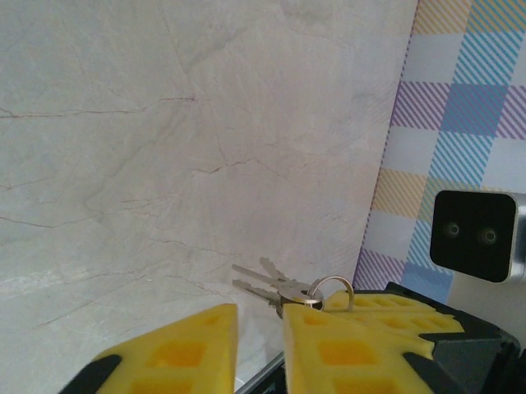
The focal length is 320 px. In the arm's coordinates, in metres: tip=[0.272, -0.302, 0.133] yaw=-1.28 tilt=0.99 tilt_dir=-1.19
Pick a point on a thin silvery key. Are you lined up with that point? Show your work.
Thin silvery key: pixel (291, 290)
Where the gripper would land if it went straight down: (59, 225)
Gap right in the image ≈ 0.027 m
Gap up in the image ≈ -0.008 m
Image right, in the arm's axes = (cos(yaw), sin(yaw)) = (cos(-1.28), sin(-1.28)) = (0.287, -0.958)
Image up, in the arm's axes = (-sin(yaw), cos(yaw)) = (0.958, 0.287)
Move = gap right · image right + gap up · image up = 0.027 · (0.287, -0.958) + (-0.008) · (0.958, 0.287) = (0.000, -0.028) m
Goal = tip + move = (0.272, -0.302) + (0.000, -0.028) = (0.272, -0.330) m
Length of the move = √(0.000² + (-0.028)²) = 0.028 m
Lined up (within 0.02 m)? 0.028 ≥ 0.02, so no
